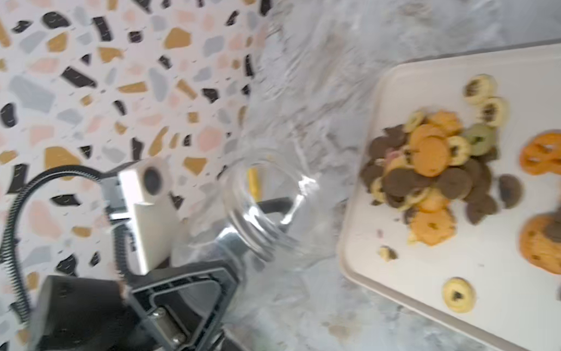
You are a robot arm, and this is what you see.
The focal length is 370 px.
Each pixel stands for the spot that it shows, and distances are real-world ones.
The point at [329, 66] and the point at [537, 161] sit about 0.345 m from each other.
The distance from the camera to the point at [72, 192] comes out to 0.671 m.
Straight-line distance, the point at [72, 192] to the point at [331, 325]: 0.515 m.
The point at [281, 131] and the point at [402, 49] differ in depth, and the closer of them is the point at [402, 49].
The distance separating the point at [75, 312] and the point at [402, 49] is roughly 0.474 m.
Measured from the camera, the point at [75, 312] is 0.289 m away.
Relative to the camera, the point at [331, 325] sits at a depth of 0.490 m.
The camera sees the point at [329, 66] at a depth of 0.610 m.
